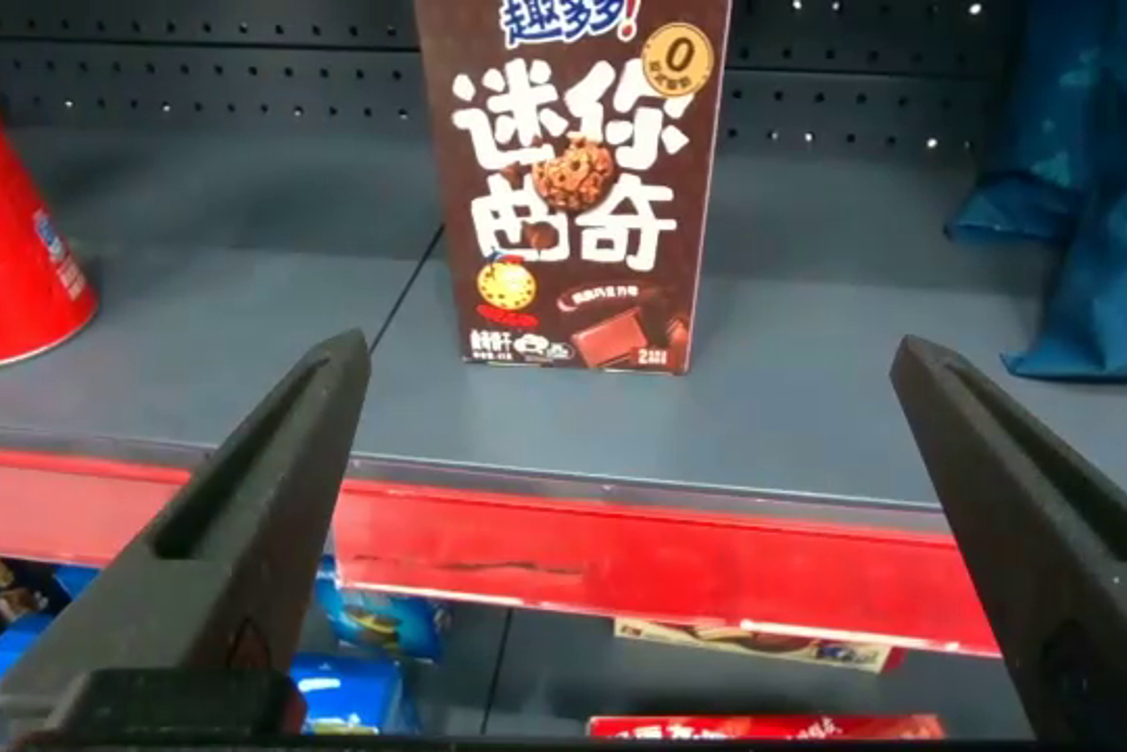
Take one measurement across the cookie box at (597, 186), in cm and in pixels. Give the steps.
Real span ≈ 8.8 cm
Edges: (443, 186), (708, 186)
Span in the image = 708 - 443 = 265 px
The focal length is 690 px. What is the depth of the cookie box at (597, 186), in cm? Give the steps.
Depth = focal length × real span / span in the image = 690 × 8.8 / 265 = 22.9 cm
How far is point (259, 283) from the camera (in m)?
0.328
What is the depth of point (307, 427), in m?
0.096
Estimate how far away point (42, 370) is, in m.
0.278
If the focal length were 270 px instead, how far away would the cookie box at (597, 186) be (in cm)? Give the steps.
Depth = focal length × real span / span in the image = 270 × 8.8 / 265 = 9.0 cm
